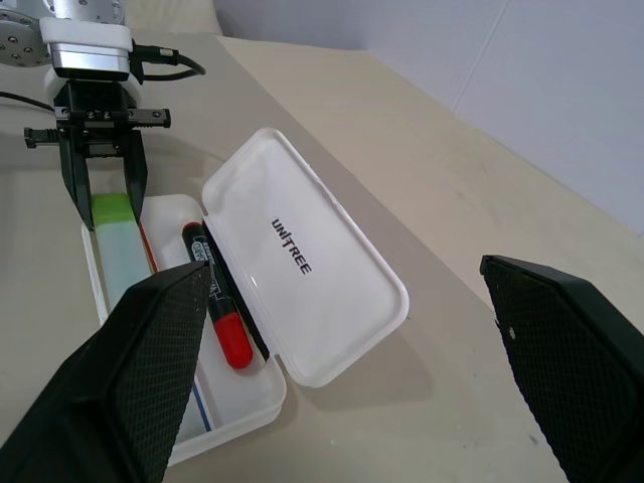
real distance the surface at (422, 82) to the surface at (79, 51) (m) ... 0.711
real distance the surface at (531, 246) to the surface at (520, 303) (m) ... 0.449
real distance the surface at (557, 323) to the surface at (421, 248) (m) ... 0.344
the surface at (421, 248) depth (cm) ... 41.0
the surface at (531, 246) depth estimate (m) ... 0.477
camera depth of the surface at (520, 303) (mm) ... 84
